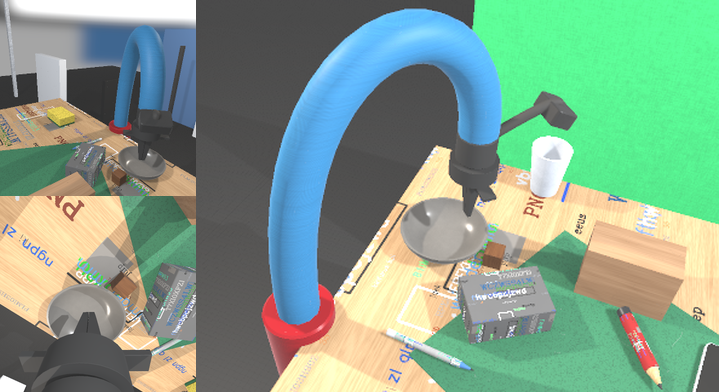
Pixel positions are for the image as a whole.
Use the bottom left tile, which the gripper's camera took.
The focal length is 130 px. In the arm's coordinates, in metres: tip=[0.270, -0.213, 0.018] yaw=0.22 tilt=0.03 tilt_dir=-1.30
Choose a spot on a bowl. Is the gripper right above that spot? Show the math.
Bowl: pixel (86, 301)
Spot straight below the gripper: (90, 296)
Offset right in the picture ~ -0.007 m
Offset up in the picture ~ -0.010 m
Picture right, in the arm's axes = (cos(yaw), sin(yaw)) = (cos(0.22), sin(0.22)) = (0.976, 0.218)
Picture up, in the arm's axes = (-sin(yaw), cos(yaw)) = (-0.218, 0.976)
Move = offset right * picture right + offset up * picture up = -0.007 * (0.976, 0.218) + (-0.010) * (-0.218, 0.976) = (-0.005, -0.011) m
Goal = tip + move = (0.270, -0.213) + (-0.005, -0.011) = (0.265, -0.224) m
Length of the move = sqrt((-0.005)**2 + (-0.011)**2) = 0.012 m
Lined up (within 0.02 m)? 0.012 < 0.02, so yes
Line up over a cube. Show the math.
Cube: pixel (123, 285)
Spot straight below the gripper: (90, 296)
Offset right in the picture ~ 0.050 m
Offset up in the picture ~ 0.028 m
Picture right, in the arm's axes = (cos(yaw), sin(yaw)) = (cos(0.22), sin(0.22)) = (0.976, 0.218)
Picture up, in the arm's axes = (-sin(yaw), cos(yaw)) = (-0.218, 0.976)
Move = offset right * picture right + offset up * picture up = 0.050 * (0.976, 0.218) + 0.028 * (-0.218, 0.976) = (0.043, 0.038) m
Goal = tip + move = (0.270, -0.213) + (0.043, 0.038) = (0.313, -0.175) m
Length of the move = sqrt(0.043**2 + 0.038**2) = 0.057 m
Already lined up (within 0.02 m)? 0.057 >= 0.02, so no
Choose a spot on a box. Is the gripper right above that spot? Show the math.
Box: pixel (181, 301)
Spot straight below the gripper: (90, 296)
Offset right in the picture ~ 0.129 m
Offset up in the picture ~ 0.010 m (as if seen from straight overhead; perspective puts the point's pixel below the landing spot)
Picture right, in the arm's axes = (cos(yaw), sin(yaw)) = (cos(0.22), sin(0.22)) = (0.976, 0.218)
Picture up, in the arm's axes = (-sin(yaw), cos(yaw)) = (-0.218, 0.976)
Move = offset right * picture right + offset up * picture up = 0.129 * (0.976, 0.218) + 0.010 * (-0.218, 0.976) = (0.124, 0.038) m
Goal = tip + move = (0.270, -0.213) + (0.124, 0.038) = (0.394, -0.175) m
Length of the move = sqrt(0.124**2 + 0.038**2) = 0.130 m
Lined up (within 0.02 m)? 0.130 >= 0.02, so no
